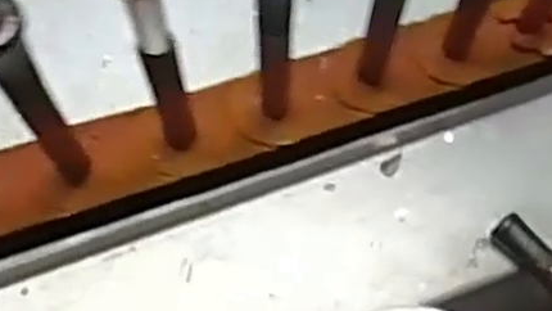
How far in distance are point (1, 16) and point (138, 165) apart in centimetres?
15.6

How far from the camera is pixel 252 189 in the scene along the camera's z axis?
0.476m

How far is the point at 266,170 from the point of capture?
1.557ft

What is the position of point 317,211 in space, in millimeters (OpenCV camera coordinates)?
(23, 30, 474)

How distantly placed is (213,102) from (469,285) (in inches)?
6.58

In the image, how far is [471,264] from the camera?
464mm

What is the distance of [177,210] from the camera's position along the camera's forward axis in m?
0.471

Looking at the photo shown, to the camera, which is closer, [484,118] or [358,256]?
[358,256]

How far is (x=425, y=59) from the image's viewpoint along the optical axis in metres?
0.493

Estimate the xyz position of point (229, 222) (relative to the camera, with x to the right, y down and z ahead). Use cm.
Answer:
(-2.4, 3.6, 47.3)

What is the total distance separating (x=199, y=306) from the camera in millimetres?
456

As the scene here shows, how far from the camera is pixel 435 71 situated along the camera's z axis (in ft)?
1.606

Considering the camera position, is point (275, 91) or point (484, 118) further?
point (484, 118)

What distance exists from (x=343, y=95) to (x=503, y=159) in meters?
0.098

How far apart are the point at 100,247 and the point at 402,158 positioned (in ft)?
0.558

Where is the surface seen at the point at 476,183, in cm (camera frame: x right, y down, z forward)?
(11.1, 1.5, 48.3)

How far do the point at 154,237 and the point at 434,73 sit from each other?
177mm

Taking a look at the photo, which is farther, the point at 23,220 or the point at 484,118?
the point at 484,118

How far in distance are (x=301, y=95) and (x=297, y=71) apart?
0.047ft

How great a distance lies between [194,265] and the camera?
18.26 inches

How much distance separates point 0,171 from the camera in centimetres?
46.0
